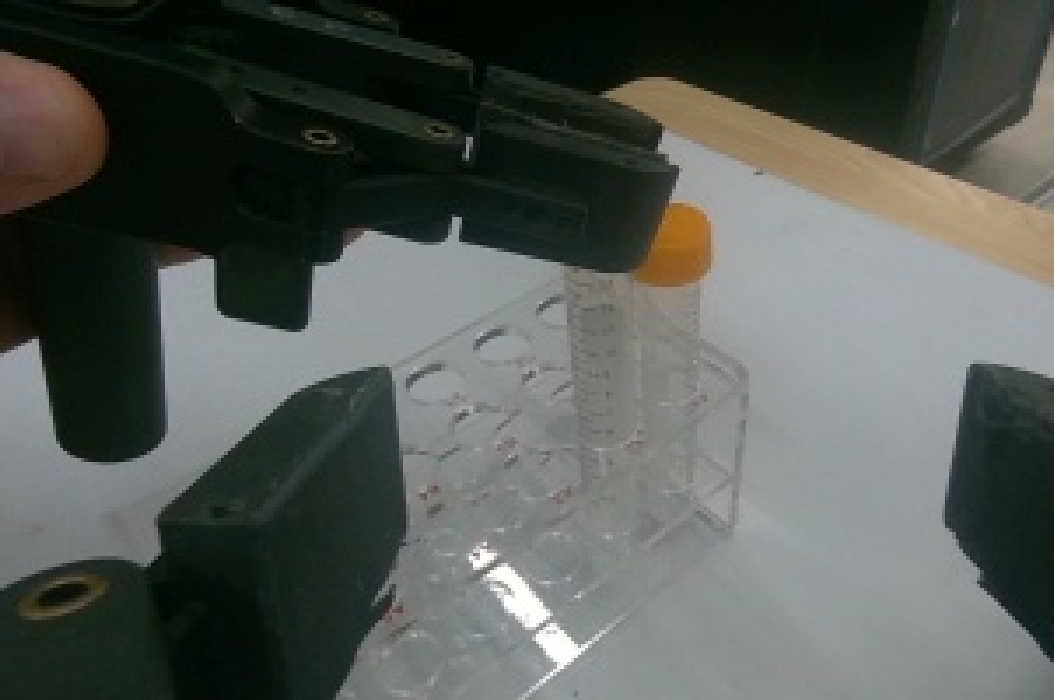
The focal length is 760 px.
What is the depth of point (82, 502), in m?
0.289
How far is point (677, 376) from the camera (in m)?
0.206
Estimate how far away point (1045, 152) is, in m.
1.857
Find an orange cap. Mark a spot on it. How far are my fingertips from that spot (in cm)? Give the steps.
Where the fingertips would meet: pixel (683, 464), depth ≈ 11.2 cm
Orange cap: pixel (677, 264), depth ≈ 17.7 cm
Forward = object depth - fingertip depth = 17.7 - 11.2 = 6.5 cm
Right of the fingertips ≈ 0.4 cm
Down from the fingertips ≈ -4.3 cm
Straight-line distance = √(forward² + right² + down²) = √(6.5² + 0.4² + (-4.3)²) = 7.8 cm
